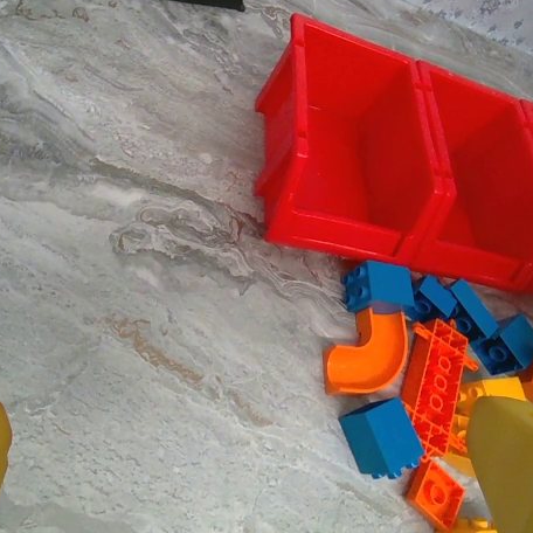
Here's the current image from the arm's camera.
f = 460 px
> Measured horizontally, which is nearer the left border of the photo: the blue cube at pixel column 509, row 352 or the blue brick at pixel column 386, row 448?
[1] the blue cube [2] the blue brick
2
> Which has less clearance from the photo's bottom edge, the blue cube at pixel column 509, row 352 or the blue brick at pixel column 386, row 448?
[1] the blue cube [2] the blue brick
2
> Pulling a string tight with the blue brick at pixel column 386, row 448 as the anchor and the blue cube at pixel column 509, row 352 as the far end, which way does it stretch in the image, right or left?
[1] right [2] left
1
